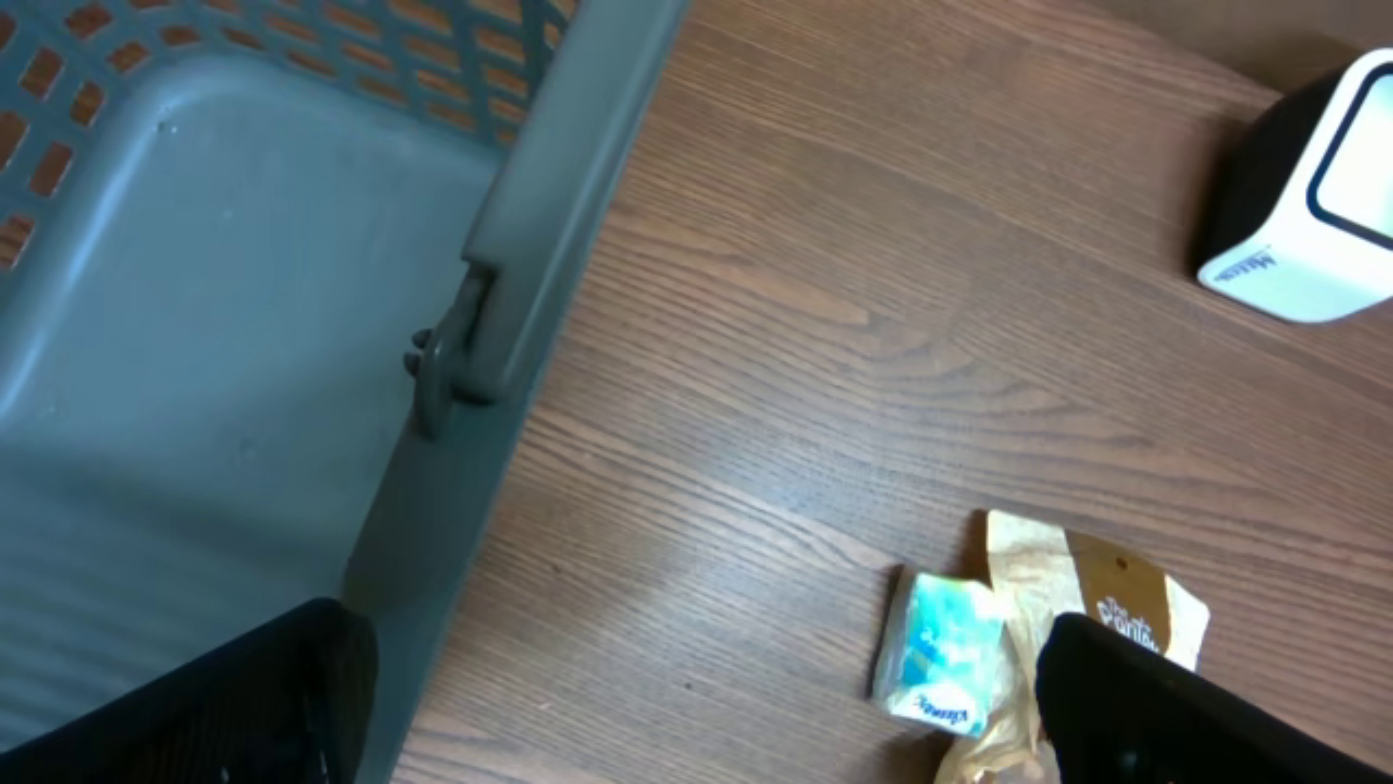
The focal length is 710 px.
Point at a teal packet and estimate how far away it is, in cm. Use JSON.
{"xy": [941, 641], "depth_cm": 35.2}
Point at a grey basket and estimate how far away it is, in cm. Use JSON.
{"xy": [268, 151], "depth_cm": 34.8}
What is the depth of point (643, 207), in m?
0.40
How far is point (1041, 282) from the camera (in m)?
0.42
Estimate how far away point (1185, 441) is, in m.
0.42
